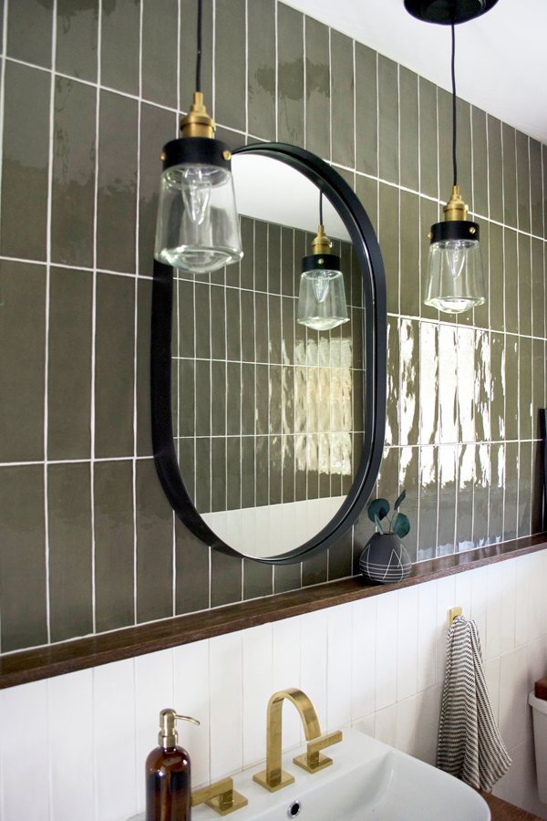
The Euclidean distance from the black mirror frame located at x=373, y=365 to the black oval mirror located at x=272, y=373 measures 0.29 m.
From the striped hand towel located at x=469, y=714 to the black lamp cap located at x=197, y=152 it is 1.30 m.
In camera coordinates, the black mirror frame located at x=373, y=365 has a depth of 1.72 m.
From the lens, the eucalyptus sprig located at x=395, y=519 is about 1.71 m away.
Looking at the black lamp cap located at x=197, y=152 and the spot at pixel x=107, y=342, the camera sits closer to the black lamp cap located at x=197, y=152.
For the striped hand towel located at x=469, y=714 versus the black oval mirror located at x=272, y=373, the deeper object is the striped hand towel.
From the lens, the spot at pixel x=294, y=541 is about 1.56 m away.
The depth of the small black planter located at x=385, y=559 is 1.65 m.
